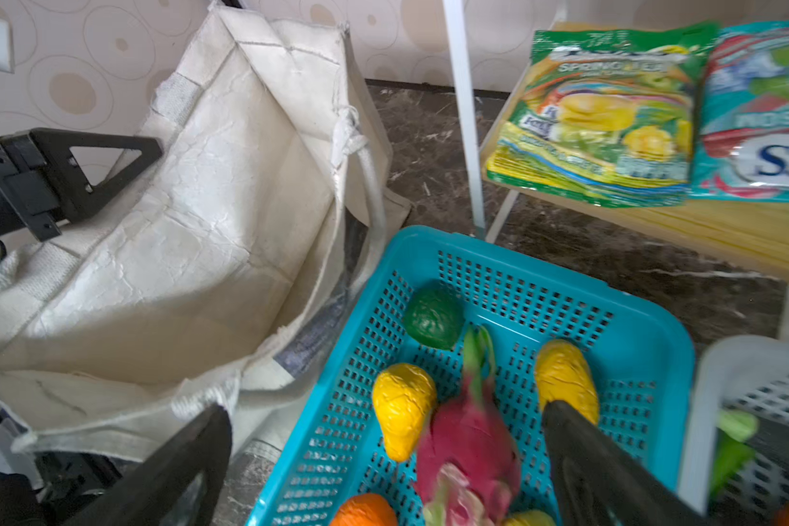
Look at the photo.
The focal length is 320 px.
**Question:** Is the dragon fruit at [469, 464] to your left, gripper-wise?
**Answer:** no

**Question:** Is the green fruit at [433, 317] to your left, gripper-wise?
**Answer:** no

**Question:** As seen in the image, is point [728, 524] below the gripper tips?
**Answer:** Yes.

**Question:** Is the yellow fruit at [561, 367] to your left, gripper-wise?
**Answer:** no

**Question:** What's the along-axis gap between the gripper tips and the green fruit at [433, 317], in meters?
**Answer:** 0.202 meters ahead.

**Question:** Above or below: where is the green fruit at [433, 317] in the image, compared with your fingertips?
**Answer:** In the image, the green fruit at [433, 317] is above the fingertips.

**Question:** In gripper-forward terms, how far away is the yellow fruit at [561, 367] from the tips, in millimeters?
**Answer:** Close to 150 millimeters.

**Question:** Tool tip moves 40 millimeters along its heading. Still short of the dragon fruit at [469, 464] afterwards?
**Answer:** yes

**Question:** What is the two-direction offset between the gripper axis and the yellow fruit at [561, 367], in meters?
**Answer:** It's 0.164 meters to the right and 0.147 meters down in the gripper's frame.

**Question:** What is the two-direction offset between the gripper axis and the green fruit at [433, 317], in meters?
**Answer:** The sideways and vertical offset from the gripper's axis to the green fruit at [433, 317] is 0.052 meters to the right and 0.135 meters down.

